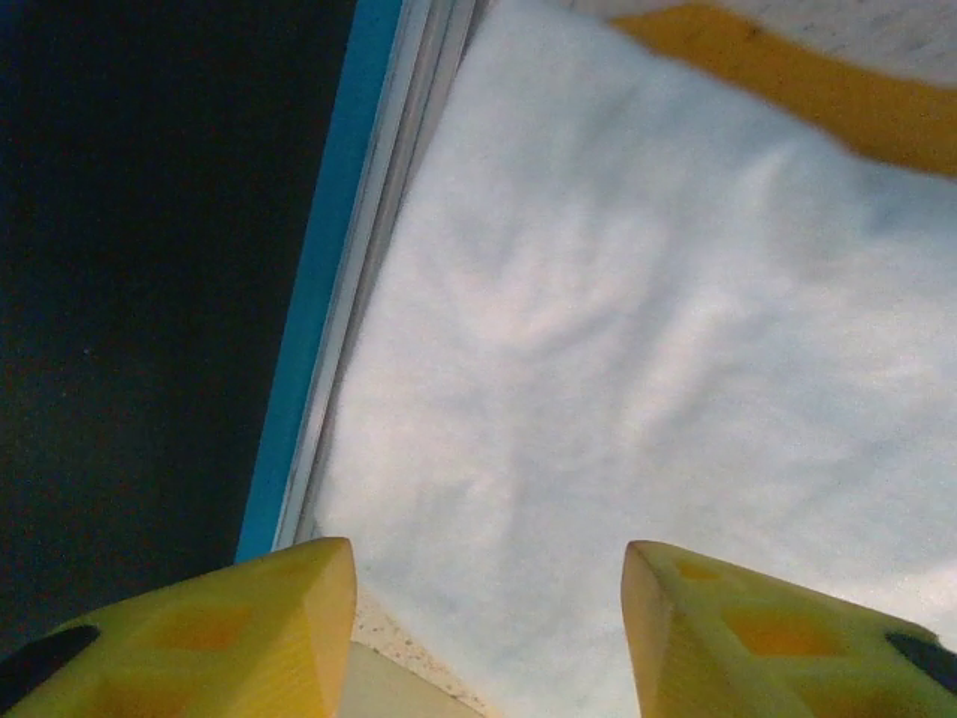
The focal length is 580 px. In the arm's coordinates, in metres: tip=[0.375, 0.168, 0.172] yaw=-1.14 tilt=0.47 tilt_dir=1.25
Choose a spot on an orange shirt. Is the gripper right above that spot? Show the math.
Orange shirt: pixel (793, 90)
Going straight down, the gripper lands at: (584, 437)
Error right in the image: about 0.053 m
Error up in the image: about 0.106 m
Image right, in the arm's axes = (cos(yaw), sin(yaw)) = (cos(-1.14), sin(-1.14)) = (0.418, -0.909)
Image up, in the arm's axes = (-sin(yaw), cos(yaw)) = (0.909, 0.418)
Move = error right * image right + error up * image up = 0.053 * (0.418, -0.909) + 0.106 * (0.909, 0.418) = (0.119, -0.004) m
Goal = tip + move = (0.375, 0.168) + (0.119, -0.004) = (0.494, 0.164) m
Length of the move = sqrt(0.119^2 + (-0.004)^2) = 0.119 m
Lined up (within 0.02 m)? 0.119 >= 0.02, so no
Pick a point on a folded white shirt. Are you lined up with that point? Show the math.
Folded white shirt: pixel (643, 344)
Going straight down, the gripper lands at: (584, 437)
Error right in the image: about 0.015 m
Error up in the image: about 0.028 m
Image right, in the arm's axes = (cos(yaw), sin(yaw)) = (cos(-1.14), sin(-1.14)) = (0.418, -0.909)
Image up, in the arm's axes = (-sin(yaw), cos(yaw)) = (0.909, 0.418)
Move = error right * image right + error up * image up = 0.015 * (0.418, -0.909) + 0.028 * (0.909, 0.418) = (0.032, -0.002) m
Goal = tip + move = (0.375, 0.168) + (0.032, -0.002) = (0.407, 0.166) m
Length of the move = sqrt(0.032^2 + (-0.002)^2) = 0.032 m
Lined up (within 0.02 m)? 0.032 >= 0.02, so no
